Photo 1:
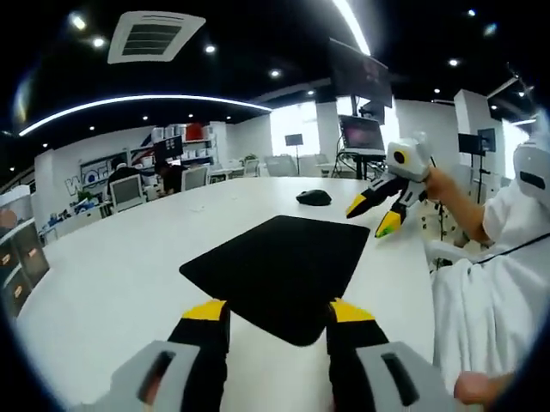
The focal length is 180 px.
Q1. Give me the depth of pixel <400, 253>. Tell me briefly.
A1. Maybe 22cm.

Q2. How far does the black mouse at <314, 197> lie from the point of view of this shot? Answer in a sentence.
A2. The camera is 48cm from the black mouse at <314, 197>.

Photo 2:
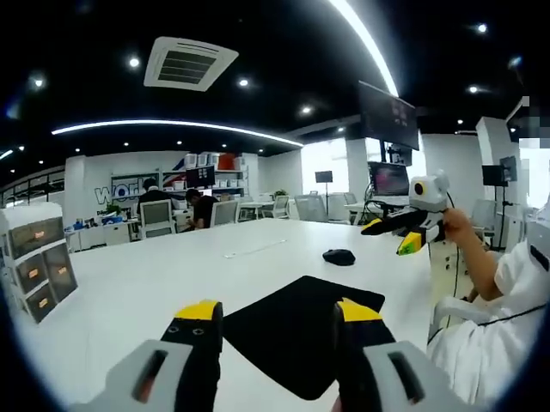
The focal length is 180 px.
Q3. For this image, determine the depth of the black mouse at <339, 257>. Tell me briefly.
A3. Looks like 48cm.

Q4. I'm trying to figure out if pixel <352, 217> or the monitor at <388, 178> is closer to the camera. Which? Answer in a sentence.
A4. That's the monitor at <388, 178>.

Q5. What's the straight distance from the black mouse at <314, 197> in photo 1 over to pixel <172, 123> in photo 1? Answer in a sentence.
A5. It's about 598cm.

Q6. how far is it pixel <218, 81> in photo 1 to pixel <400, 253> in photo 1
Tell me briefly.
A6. Around 458cm, point to point.

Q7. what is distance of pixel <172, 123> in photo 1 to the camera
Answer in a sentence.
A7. The depth is 442cm.

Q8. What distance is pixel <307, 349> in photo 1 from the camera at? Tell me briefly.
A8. Approximately 11cm.

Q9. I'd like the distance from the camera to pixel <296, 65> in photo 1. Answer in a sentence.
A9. Its depth is about 283cm.

